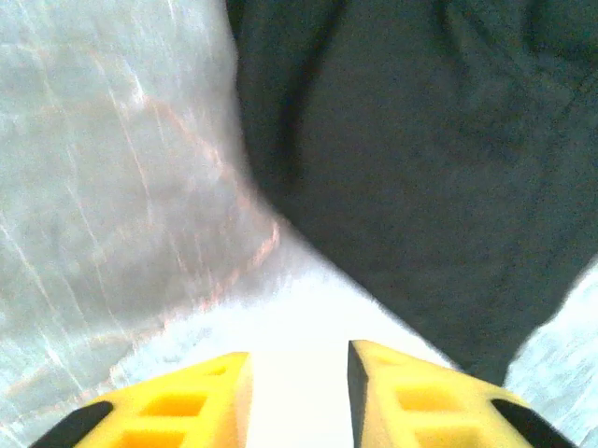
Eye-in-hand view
Distance of the surface at (521, 358) relative to the surface at (491, 163)?
Answer:
9.4 cm
What's the as-the-crow-flies distance from the surface at (576, 306) to the surface at (188, 196)?
Answer:
19.1 cm
Quick one: the surface at (334, 257) or the surface at (576, 306), which is farther out from the camera?
Answer:
the surface at (576, 306)
Tell me how far into the scene the surface at (188, 196) sits, measured from the camera.
Answer:
13.2 cm
What distance separates the surface at (142, 146) from the camera?
Answer:
12.7 cm
How much extra depth does the surface at (521, 358) have over the surface at (48, 299)?
Answer:
5.1 cm
How far does the surface at (491, 163) lie from the point of view of this shot?
Answer:
16.2 cm
